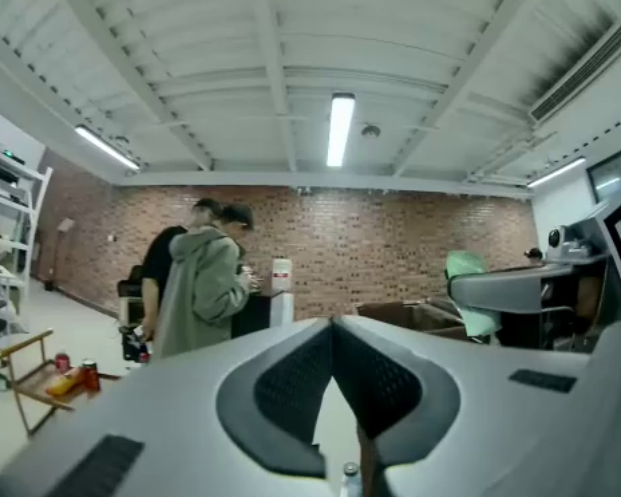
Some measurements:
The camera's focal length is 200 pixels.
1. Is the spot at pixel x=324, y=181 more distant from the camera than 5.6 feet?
yes
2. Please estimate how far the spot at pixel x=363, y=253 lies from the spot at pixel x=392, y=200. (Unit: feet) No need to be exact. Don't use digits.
five feet
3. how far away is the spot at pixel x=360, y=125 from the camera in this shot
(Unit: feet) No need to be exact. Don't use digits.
nine feet
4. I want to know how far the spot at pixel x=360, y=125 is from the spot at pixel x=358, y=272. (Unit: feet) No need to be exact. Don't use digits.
nine feet
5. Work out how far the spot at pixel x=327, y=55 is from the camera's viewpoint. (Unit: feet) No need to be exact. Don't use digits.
six feet
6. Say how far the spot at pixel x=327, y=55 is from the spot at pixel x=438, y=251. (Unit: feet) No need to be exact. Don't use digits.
fourteen feet
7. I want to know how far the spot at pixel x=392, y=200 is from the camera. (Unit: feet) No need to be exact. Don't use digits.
fourteen feet
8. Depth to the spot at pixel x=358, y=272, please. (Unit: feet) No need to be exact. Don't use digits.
thirteen feet
